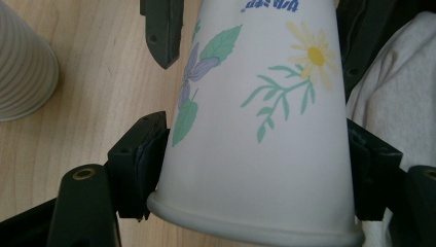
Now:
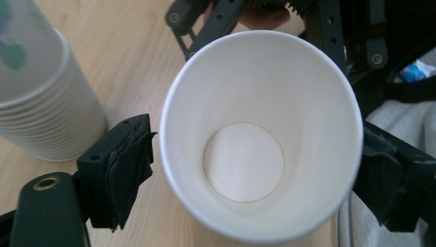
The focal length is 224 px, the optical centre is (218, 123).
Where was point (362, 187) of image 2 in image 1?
on the gripper
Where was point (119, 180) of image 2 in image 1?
on the gripper
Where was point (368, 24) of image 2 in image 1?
moved
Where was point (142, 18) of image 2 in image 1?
out of view
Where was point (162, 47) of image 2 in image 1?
out of view
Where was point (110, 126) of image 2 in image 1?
[65, 68]
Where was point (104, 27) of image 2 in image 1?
out of view
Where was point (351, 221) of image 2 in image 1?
hidden
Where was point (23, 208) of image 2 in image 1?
on the gripper
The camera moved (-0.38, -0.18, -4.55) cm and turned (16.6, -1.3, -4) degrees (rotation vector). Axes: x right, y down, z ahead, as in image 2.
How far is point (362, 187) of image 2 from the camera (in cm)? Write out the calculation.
Same point in image 1: it moves with the camera, so can't triangulate
Depth by eye ≈ 7.6 cm
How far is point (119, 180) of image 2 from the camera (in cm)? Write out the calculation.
Same point in image 1: it moves with the camera, so can't triangulate
Depth by eye ≈ 6.9 cm
